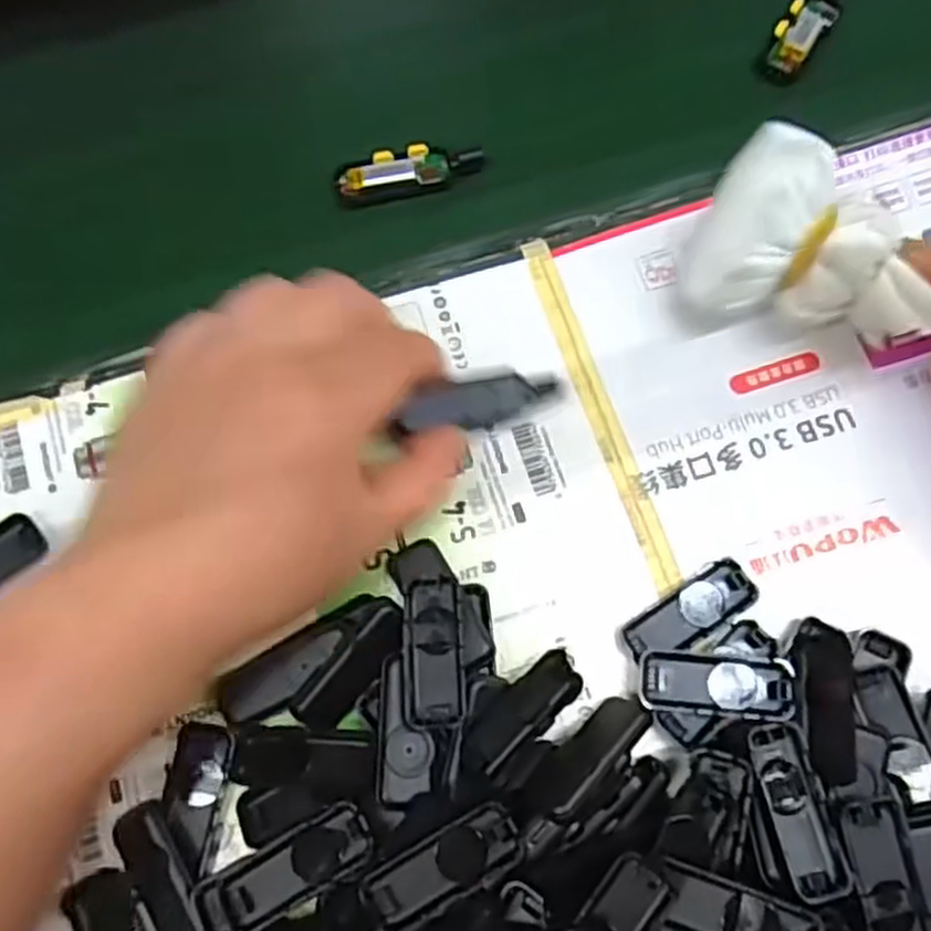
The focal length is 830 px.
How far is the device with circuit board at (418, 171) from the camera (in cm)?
32.8
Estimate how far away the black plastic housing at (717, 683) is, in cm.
25.9
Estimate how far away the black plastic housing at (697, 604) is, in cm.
27.0
